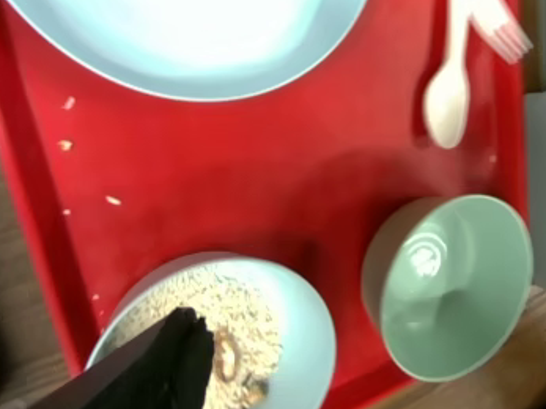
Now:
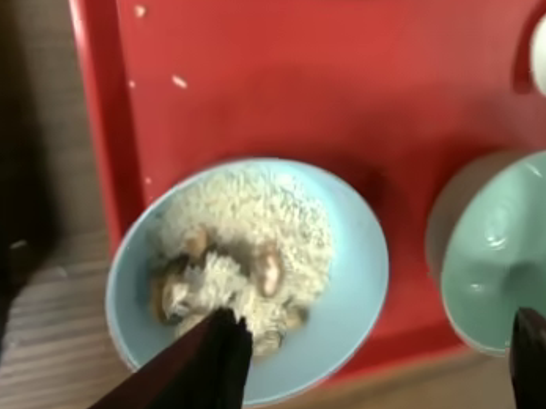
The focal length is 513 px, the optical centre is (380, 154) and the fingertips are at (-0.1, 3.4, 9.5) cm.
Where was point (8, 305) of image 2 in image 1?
out of view
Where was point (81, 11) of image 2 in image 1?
[8, 154]
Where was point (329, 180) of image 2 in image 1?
[264, 262]
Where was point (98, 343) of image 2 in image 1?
out of view
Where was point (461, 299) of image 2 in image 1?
[403, 338]
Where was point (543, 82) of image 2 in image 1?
[440, 136]
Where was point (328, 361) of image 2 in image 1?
out of view
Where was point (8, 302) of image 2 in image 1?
out of view
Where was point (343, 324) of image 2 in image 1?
[301, 389]
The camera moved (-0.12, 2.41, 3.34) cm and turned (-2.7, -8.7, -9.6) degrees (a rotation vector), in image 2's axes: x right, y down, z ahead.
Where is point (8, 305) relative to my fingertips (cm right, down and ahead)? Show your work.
In image 1: out of view, so can't triangulate
Estimated depth ≈ 21.5 cm
Right of the camera ≈ -15.8 cm
Down from the camera ≈ 6.4 cm
From the fingertips = (right, down, depth) - fingertips = (-15.8, 6.4, 21.5) - (-0.1, 3.4, 9.5) = (-15.7, 3.0, 12.0) cm
Would the fingertips close on that exact spot? no
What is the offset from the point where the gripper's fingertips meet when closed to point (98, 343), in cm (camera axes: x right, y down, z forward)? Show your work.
In image 1: out of view, so can't triangulate
Estimated depth ≈ 24.8 cm
Right of the camera ≈ -13.8 cm
Down from the camera ≈ 9.3 cm
From the fingertips = (right, down, depth) - fingertips = (-13.8, 9.3, 24.8) - (-0.1, 3.4, 9.5) = (-13.7, 5.9, 15.3) cm
Would the fingertips close on that exact spot? no
